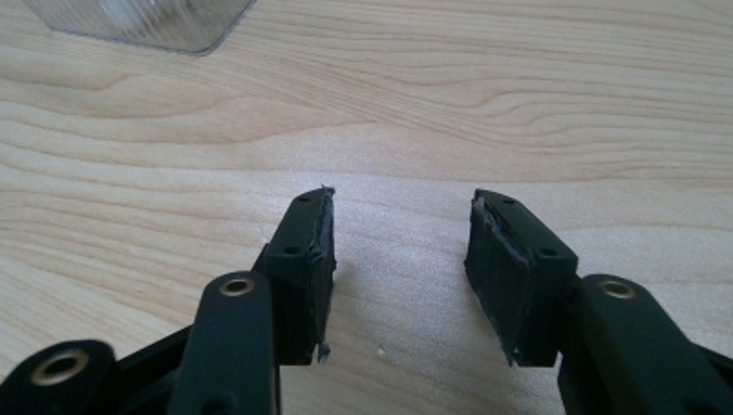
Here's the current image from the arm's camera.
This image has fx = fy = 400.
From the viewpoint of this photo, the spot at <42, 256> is 0.128m away.
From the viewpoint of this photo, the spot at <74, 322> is 0.116m away.
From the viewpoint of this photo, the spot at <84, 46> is 0.187m away.
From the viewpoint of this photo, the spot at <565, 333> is 0.069m away.
